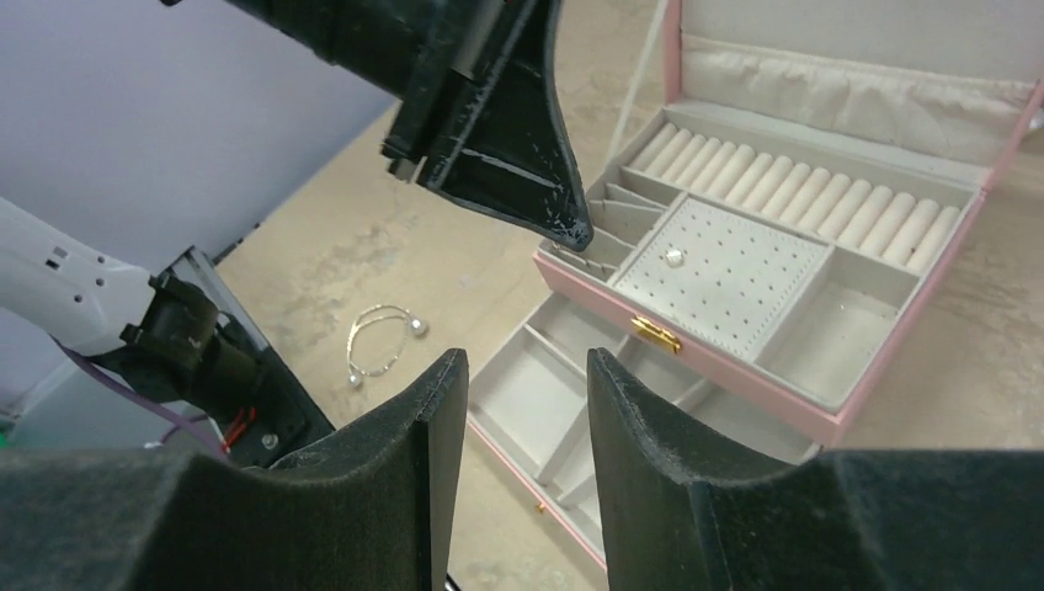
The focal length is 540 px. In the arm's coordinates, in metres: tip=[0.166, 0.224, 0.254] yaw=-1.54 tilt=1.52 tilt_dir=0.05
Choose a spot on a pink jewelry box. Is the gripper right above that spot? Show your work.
Pink jewelry box: at (755, 326)
Where the gripper would land: (659, 542)
Gap right in the image ≈ 0.082 m
Gap up in the image ≈ 0.099 m
Image right, in the arm's axes = (cos(yaw), sin(yaw)) = (cos(-1.54), sin(-1.54)) = (0.031, -1.000)
Image up, in the arm's axes = (-sin(yaw), cos(yaw)) = (1.000, 0.031)
Move = gap right · image right + gap up · image up = 0.082 · (0.031, -1.000) + 0.099 · (1.000, 0.031) = (0.102, -0.079) m
Target = tip + move = (0.166, 0.224) + (0.102, -0.079) = (0.268, 0.145) m
Length of the move = √(0.102² + (-0.079)²) = 0.129 m
Lined up (within 0.02 m)? 0.129 ≥ 0.02, so no
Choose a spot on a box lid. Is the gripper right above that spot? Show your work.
Box lid: at (907, 74)
Where the gripper would land: (659, 542)
Gap right in the image ≈ 0.199 m
Gap up in the image ≈ 0.220 m
Image right, in the arm's axes = (cos(yaw), sin(yaw)) = (cos(-1.54), sin(-1.54)) = (0.031, -1.000)
Image up, in the arm's axes = (-sin(yaw), cos(yaw)) = (1.000, 0.031)
Move = gap right · image right + gap up · image up = 0.199 · (0.031, -1.000) + 0.220 · (1.000, 0.031) = (0.226, -0.192) m
Target = tip + move = (0.166, 0.224) + (0.226, -0.192) = (0.392, 0.032) m
Length of the move = √(0.226² + (-0.192)²) = 0.297 m
Lined up (within 0.02 m)? 0.297 ≥ 0.02, so no
